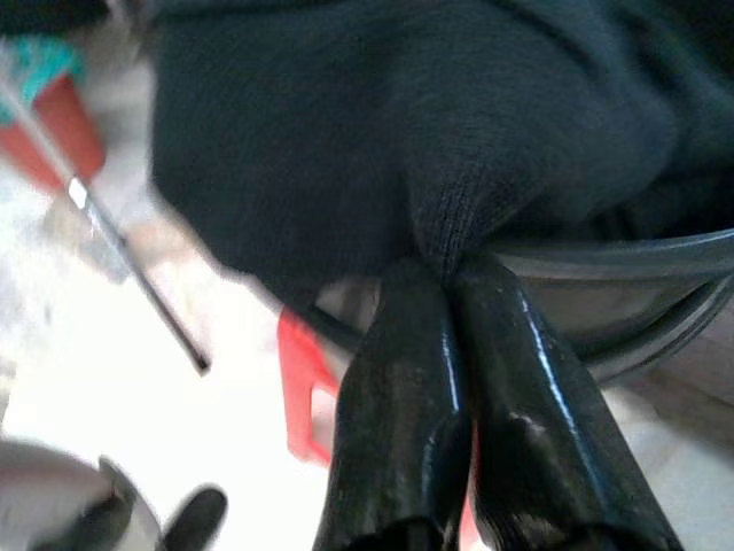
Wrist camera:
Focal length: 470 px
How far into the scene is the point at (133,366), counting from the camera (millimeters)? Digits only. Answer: 875
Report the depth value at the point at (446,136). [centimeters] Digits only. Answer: 8.5
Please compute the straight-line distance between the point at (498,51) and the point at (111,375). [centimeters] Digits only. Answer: 95.7
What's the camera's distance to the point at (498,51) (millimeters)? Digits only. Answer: 87
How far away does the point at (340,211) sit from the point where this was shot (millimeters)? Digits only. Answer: 104
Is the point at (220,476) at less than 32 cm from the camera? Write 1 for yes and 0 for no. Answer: 0
